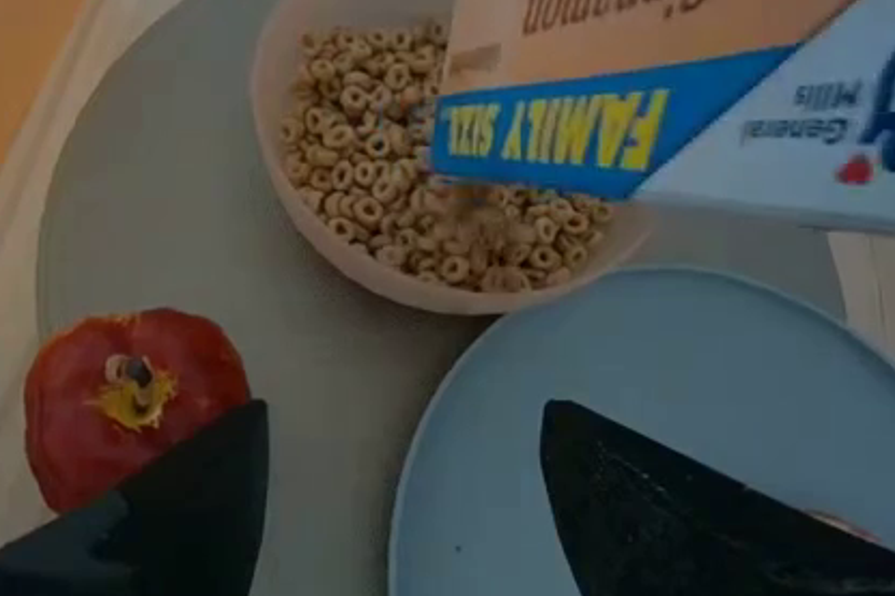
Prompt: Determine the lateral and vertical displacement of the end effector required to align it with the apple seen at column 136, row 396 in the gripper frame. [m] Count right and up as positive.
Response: [-0.073, -0.035]

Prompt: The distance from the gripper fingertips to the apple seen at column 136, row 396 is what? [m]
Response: 0.116

